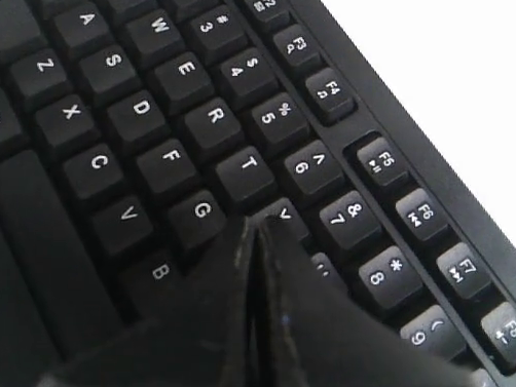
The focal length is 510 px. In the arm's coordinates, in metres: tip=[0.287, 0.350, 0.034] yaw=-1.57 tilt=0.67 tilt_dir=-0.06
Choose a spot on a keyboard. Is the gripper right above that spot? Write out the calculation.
Keyboard: pixel (138, 78)
Going straight down, the gripper lands at: (247, 282)
Offset right in the image ≈ -0.035 m
Offset up in the image ≈ 0.062 m
Image right, in the arm's axes = (cos(yaw), sin(yaw)) = (cos(-1.57), sin(-1.57)) = (0.001, -1.000)
Image up, in the arm's axes = (-sin(yaw), cos(yaw)) = (1.000, 0.001)
Move = offset right · image right + offset up · image up = -0.035 · (0.001, -1.000) + 0.062 · (1.000, 0.001) = (0.062, 0.035) m
New position = tip + move = (0.287, 0.350) + (0.062, 0.035) = (0.349, 0.385) m
Distance to move = √(0.062² + 0.035²) = 0.071 m
Lined up (within 0.02 m)? 0.071 ≥ 0.02, so no
